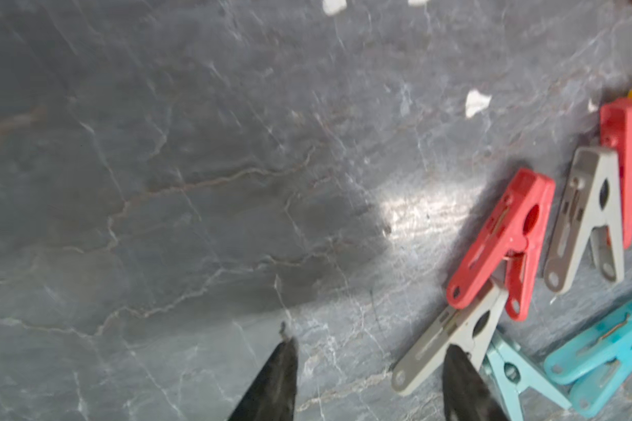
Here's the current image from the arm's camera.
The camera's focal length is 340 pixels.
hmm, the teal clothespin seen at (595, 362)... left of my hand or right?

The teal clothespin seen at (595, 362)? right.

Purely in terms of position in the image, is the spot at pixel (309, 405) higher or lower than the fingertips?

In the image, the spot at pixel (309, 405) appears lower than the fingertips.

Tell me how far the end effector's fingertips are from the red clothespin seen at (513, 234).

roughly 6.6 centimetres

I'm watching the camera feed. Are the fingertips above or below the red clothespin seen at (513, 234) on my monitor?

The fingertips appear below the red clothespin seen at (513, 234) in the camera image.

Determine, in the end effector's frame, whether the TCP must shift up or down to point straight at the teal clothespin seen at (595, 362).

Move the gripper down.

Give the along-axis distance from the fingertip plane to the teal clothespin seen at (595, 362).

Around 3.3 centimetres forward.

